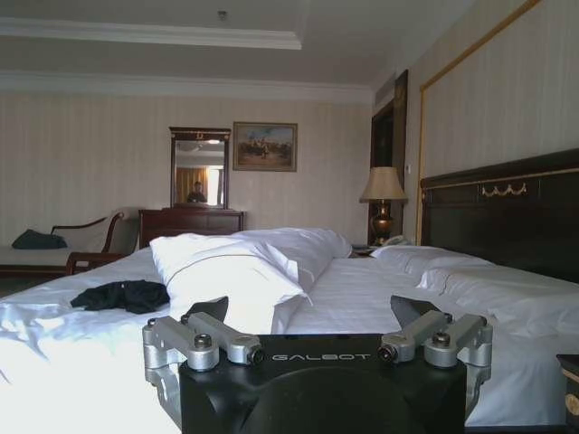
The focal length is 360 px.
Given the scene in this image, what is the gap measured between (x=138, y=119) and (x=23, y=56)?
4.011ft

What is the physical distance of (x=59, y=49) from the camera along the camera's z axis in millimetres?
3520

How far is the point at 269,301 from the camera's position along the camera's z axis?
3.105ft

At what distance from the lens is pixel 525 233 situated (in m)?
1.662

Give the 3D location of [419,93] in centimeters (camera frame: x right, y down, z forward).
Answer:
(109.0, -109.5, 301.8)

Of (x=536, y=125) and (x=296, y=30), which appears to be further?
(x=296, y=30)

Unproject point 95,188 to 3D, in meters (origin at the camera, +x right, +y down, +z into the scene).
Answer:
(-2.356, -0.412, 4.293)

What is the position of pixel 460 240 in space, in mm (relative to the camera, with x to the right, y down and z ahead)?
(1064, 115, 2228)

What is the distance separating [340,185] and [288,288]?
362.7 centimetres

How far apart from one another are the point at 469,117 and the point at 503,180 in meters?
0.601

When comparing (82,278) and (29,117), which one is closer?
(82,278)

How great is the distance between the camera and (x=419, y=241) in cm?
291.0

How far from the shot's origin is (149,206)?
433.9 cm

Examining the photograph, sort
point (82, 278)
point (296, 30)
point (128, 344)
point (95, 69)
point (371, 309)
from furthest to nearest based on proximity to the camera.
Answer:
1. point (95, 69)
2. point (296, 30)
3. point (82, 278)
4. point (371, 309)
5. point (128, 344)

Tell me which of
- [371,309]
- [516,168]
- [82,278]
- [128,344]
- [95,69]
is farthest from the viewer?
[95,69]

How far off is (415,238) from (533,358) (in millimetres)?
2141

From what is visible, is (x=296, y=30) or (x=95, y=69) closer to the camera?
(x=296, y=30)

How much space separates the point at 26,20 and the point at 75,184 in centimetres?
174.6

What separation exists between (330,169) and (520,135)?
108.85 inches

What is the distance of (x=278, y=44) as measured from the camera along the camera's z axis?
3.394m

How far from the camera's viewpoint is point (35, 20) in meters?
3.228

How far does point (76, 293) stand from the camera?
1219mm

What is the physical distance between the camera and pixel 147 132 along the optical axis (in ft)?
14.111
